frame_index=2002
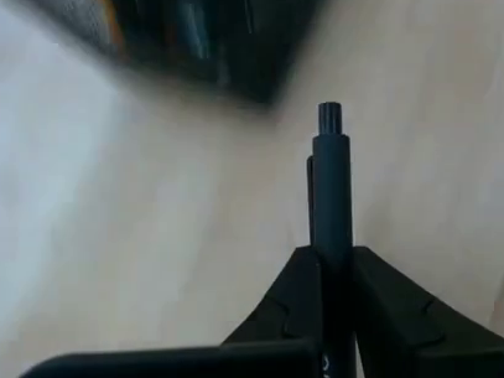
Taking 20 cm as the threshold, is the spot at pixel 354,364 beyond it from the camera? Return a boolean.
false

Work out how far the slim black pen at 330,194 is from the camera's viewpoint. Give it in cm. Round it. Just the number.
10

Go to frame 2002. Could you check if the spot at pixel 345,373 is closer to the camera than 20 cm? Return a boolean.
true

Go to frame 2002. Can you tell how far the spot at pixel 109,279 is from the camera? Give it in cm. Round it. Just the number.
18

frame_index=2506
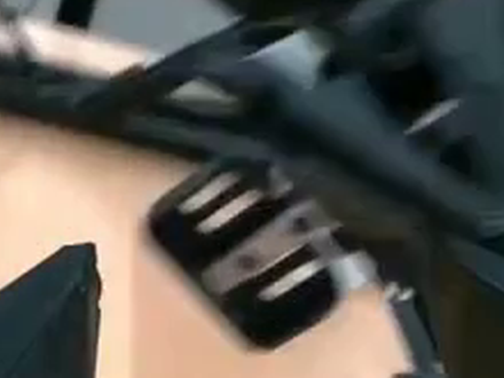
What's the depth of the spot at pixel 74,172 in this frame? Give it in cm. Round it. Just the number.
50

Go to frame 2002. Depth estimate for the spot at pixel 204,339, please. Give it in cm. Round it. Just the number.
15

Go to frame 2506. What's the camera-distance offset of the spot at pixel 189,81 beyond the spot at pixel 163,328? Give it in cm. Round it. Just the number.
11

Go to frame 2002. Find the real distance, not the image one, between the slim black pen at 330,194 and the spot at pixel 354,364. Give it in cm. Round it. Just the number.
4

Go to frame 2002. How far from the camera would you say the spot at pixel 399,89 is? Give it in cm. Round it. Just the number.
14

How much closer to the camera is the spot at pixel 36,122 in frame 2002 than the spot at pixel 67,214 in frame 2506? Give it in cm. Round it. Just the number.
23

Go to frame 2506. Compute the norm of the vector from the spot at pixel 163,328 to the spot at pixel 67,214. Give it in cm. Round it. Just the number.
10

